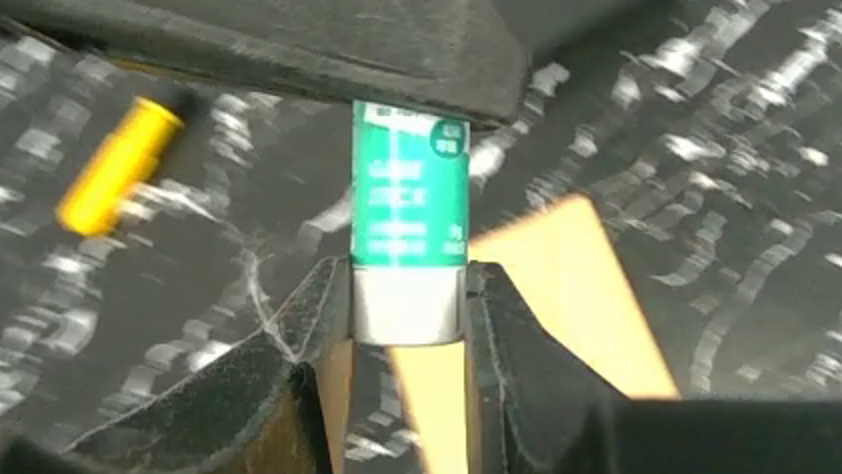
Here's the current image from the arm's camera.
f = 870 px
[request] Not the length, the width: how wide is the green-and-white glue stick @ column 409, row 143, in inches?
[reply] roughly 0.7 inches
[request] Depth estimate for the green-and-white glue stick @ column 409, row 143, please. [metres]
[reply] roughly 0.137 metres
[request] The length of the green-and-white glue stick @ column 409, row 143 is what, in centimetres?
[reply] roughly 3.6 centimetres
